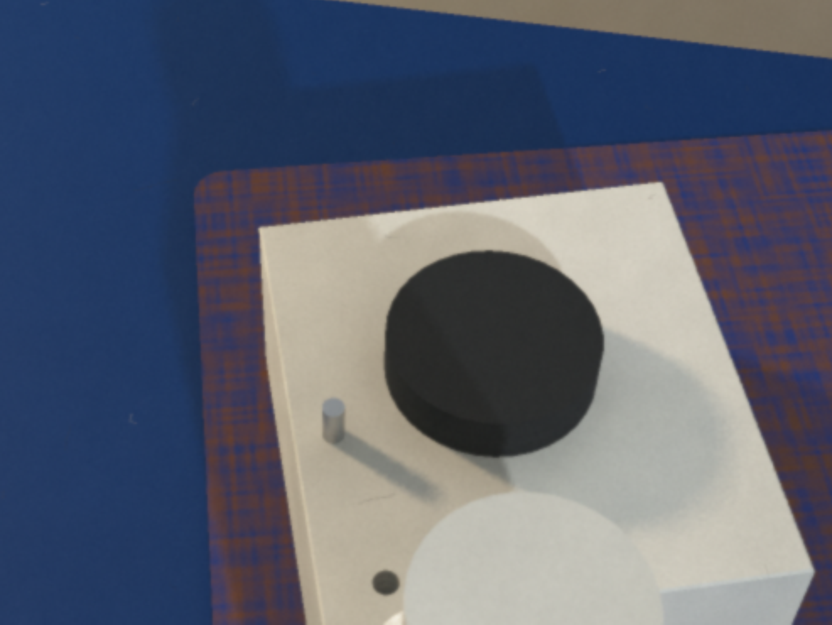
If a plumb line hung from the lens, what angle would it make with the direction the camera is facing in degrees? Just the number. 38
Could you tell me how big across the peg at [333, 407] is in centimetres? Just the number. 0.4
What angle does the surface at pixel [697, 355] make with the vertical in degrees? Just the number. 90
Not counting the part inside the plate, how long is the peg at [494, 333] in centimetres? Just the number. 1.1
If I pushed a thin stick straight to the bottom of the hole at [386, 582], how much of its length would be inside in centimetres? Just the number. 0.8
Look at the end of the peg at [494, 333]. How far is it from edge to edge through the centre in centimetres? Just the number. 4.3
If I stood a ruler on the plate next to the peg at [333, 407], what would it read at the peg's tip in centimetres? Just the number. 0.9
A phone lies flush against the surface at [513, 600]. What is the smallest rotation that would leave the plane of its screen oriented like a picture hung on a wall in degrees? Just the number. 90
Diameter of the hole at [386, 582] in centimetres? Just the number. 0.5
